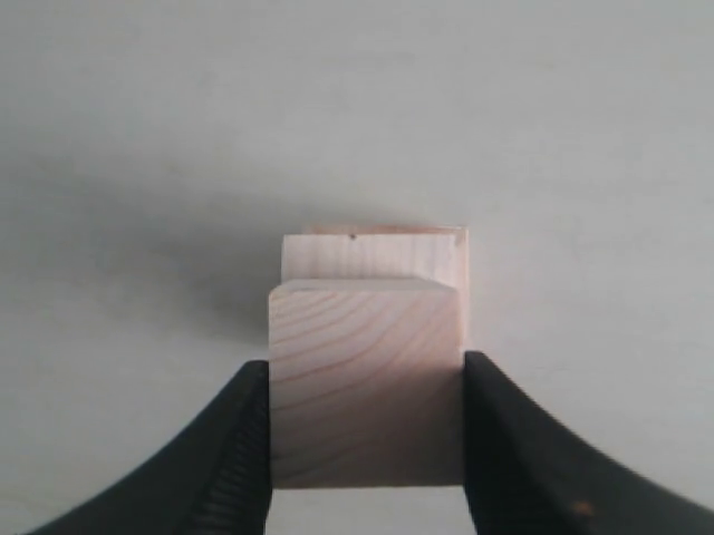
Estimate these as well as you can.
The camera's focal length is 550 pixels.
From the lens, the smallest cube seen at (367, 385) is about 0.111 m away.
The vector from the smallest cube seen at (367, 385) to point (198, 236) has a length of 0.268 m.
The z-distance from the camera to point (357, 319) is 0.112 m.
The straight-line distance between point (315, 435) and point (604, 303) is 0.266 m.
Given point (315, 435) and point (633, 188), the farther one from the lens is point (633, 188).
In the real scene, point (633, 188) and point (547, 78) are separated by 0.082 m, point to point.
